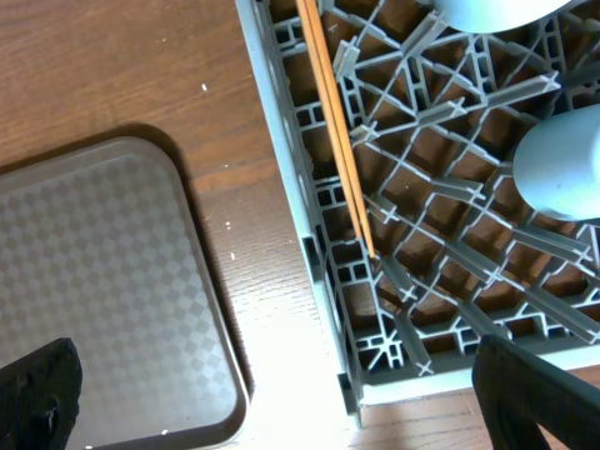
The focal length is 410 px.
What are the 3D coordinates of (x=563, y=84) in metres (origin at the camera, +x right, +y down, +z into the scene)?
(0.192, -0.103, 0.311)

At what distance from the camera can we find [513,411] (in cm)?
8.5

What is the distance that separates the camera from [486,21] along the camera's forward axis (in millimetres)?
250

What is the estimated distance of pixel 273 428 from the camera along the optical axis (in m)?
0.391

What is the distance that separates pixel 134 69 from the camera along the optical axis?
1.122 feet

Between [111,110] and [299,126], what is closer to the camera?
[299,126]

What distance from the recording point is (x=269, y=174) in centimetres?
35.2

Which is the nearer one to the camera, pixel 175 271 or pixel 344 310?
pixel 344 310

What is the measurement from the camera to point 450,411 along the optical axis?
0.382 metres

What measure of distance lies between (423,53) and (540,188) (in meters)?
0.132

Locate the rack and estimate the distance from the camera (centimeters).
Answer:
[296, 214], 25.3 centimeters

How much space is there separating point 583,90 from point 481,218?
115 millimetres

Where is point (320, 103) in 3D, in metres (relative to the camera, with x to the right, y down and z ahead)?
(0.016, -0.096, 0.322)

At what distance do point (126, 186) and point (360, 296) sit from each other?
9.09 inches

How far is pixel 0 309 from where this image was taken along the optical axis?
0.382m

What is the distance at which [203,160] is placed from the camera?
353 millimetres

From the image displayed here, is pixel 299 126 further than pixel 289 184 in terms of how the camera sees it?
Yes

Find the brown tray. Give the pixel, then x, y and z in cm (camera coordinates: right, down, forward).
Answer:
[20, 288], at (-27.6, 6.3, 37.8)

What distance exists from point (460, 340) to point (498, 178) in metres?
0.138
